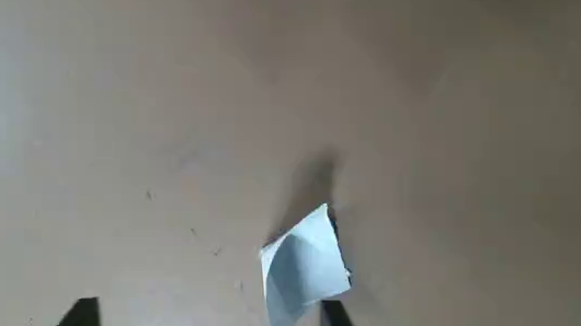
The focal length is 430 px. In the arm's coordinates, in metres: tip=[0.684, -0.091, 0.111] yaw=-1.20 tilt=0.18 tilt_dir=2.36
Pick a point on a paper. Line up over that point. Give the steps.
Paper: at (304, 270)
Where the gripper would land: (251, 218)
Error right in the picture ≈ 0.033 m
Error up in the picture ≈ -0.032 m
Picture right, in the arm's axes = (cos(yaw), sin(yaw)) = (cos(-1.20), sin(-1.20)) = (0.362, -0.932)
Picture up, in the arm's axes = (-sin(yaw), cos(yaw)) = (0.932, 0.362)
Move = error right × picture right + error up × picture up = 0.033 × (0.362, -0.932) + (-0.032) × (0.932, 0.362) = (-0.018, -0.042) m
New position = tip + move = (0.684, -0.091) + (-0.018, -0.042) = (0.666, -0.133) m
Length of the move = √((-0.018)² + (-0.042)²) = 0.046 m
Already lined up (within 0.02 m)? 0.046 ≥ 0.02, so no
